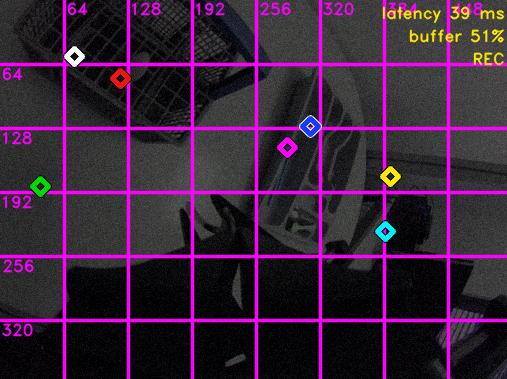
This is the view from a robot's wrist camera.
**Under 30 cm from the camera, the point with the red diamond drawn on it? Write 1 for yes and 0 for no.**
1

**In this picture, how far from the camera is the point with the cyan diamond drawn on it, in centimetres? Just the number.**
119.6

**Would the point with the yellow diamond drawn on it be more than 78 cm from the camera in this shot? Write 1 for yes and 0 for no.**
1

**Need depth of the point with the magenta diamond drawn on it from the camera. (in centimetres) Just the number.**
44.7

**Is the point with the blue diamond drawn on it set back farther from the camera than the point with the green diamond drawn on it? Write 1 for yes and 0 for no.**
1

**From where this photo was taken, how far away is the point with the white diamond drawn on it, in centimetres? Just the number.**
14.4

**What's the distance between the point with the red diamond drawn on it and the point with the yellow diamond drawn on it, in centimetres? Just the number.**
152.9

